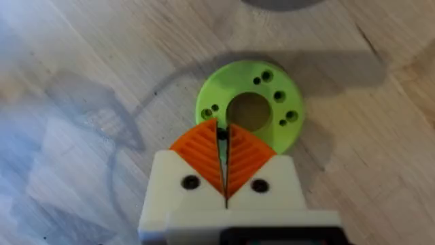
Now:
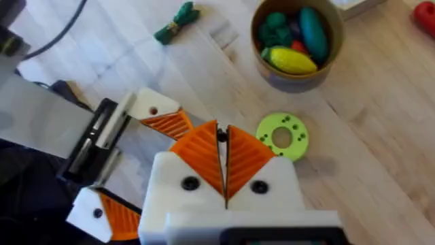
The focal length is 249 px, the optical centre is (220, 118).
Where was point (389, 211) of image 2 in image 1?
out of view
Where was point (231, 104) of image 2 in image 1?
[150, 44]
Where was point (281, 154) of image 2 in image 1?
hidden
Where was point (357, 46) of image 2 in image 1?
out of view
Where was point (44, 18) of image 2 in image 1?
out of view
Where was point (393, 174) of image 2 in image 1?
out of view
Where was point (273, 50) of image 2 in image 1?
out of view
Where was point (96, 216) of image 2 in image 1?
out of view
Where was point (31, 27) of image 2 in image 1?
out of view
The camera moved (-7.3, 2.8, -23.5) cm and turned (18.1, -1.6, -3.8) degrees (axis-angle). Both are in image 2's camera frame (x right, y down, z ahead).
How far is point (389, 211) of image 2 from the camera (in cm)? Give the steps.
Same point in image 1: out of view, so can't triangulate
Depth ~ 41.3 cm
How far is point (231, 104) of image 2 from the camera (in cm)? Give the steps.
Same point in image 1: (150, 44)
Lens distortion: small
Corrected for the turn = (150, 44) rotated by (-18.1, 1.6, 3.8) degrees = (163, 121)
Shift in x = 163 - 231 = -68 px
Pixels from centre = 163 - 220 = -57 px
Depth = (focal length * move right - pixels from centre * move ahead) / shift = (249 * (-7.3) - (-57) * (-23.5)) / (-68) = (-1817.7 - 1339.5) / (-68) = -3157.2 / (-68) = 46.4 cm
